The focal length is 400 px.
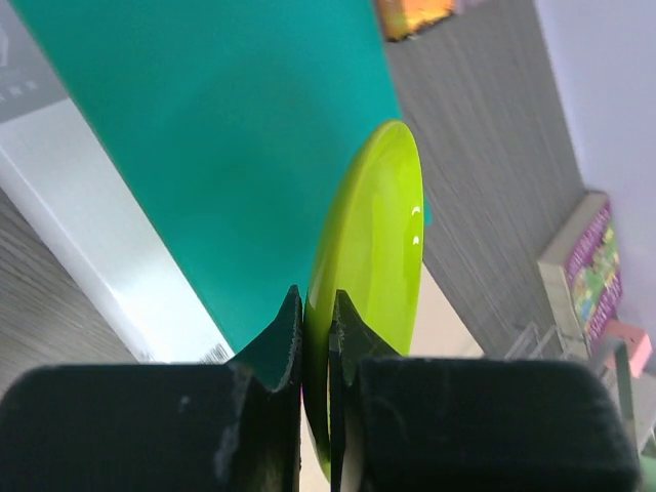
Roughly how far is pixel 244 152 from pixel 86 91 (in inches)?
3.31

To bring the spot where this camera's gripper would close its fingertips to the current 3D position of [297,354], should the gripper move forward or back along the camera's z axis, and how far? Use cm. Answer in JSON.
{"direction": "back", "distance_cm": 6.0}

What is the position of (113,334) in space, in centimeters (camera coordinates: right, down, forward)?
(-12.4, 5.0, 22.9)

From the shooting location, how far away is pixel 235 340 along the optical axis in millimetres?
264

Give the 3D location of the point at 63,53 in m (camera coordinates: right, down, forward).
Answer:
(-0.120, -0.087, 0.179)

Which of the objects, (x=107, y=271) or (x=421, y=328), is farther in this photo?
(x=421, y=328)

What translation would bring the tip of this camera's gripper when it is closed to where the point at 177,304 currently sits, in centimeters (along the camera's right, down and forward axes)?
(-8.5, 1.5, 8.5)

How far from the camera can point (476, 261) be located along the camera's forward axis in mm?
412

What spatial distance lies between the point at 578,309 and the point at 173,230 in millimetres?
507

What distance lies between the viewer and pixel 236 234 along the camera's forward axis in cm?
24.8

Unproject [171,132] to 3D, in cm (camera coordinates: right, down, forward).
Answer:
(-8.4, -6.2, 21.4)

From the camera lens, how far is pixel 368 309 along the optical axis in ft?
0.670

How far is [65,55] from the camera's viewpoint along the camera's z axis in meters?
0.179

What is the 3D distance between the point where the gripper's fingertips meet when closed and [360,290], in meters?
0.051

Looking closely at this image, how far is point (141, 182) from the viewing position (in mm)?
210

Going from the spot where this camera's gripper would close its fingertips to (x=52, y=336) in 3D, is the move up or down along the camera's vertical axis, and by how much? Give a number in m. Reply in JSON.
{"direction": "down", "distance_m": 0.029}

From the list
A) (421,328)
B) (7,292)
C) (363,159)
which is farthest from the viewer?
(421,328)

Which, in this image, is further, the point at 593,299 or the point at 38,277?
the point at 593,299

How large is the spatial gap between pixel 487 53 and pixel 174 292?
1.078 ft

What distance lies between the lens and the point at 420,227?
22.3 cm

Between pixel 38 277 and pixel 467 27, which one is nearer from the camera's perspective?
pixel 38 277

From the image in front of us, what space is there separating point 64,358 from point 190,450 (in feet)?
0.773

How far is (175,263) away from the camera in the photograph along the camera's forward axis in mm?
229

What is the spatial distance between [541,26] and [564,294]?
12.04 inches

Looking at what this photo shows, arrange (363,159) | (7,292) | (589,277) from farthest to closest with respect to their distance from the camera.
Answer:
(589,277) > (7,292) > (363,159)

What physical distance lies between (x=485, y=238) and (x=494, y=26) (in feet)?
0.645

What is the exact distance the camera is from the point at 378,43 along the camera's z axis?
280 millimetres
